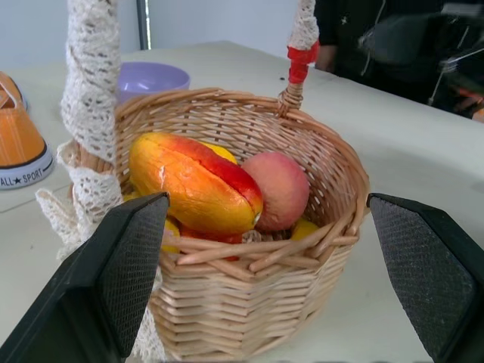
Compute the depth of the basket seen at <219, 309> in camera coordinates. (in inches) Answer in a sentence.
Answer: The basket seen at <219, 309> is at a depth of 5.4 inches.
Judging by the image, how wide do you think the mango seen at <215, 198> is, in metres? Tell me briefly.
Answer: The mango seen at <215, 198> has a width of 0.047 metres.
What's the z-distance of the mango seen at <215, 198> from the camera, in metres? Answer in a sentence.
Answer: Looking through the camera, the mango seen at <215, 198> is about 0.176 metres away.
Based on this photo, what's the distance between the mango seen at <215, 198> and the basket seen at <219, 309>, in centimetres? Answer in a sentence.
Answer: The 3D distance between the mango seen at <215, 198> and the basket seen at <219, 309> comes to 6.3 centimetres.
